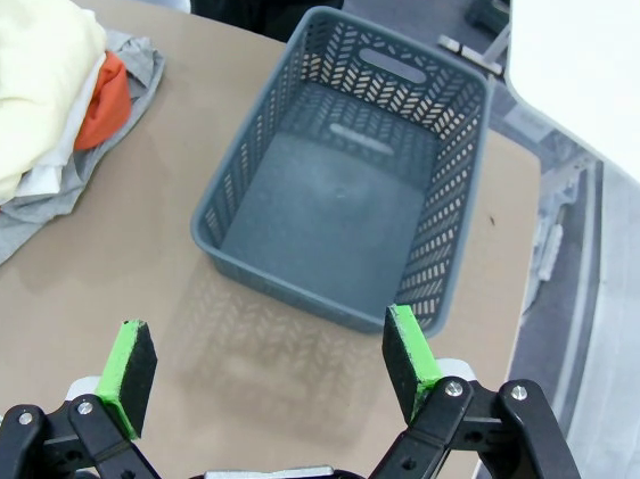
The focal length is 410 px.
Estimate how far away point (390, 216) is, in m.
0.475
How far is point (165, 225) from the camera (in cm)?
44.5
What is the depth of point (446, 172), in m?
0.443
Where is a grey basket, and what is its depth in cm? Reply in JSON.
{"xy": [335, 208], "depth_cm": 47.0}
